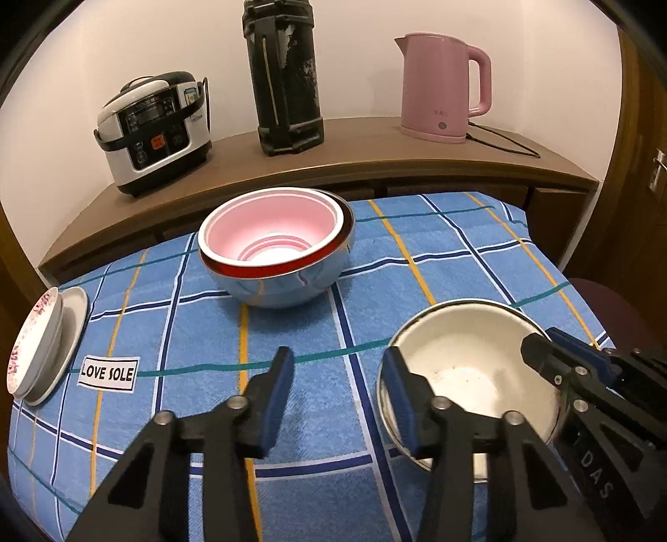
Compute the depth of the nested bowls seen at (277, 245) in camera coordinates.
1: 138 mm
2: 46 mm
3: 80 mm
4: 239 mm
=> 4
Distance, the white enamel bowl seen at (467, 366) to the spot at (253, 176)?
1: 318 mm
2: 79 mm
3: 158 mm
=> 1
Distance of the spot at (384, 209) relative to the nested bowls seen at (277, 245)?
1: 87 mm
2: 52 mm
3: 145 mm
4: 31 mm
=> 3
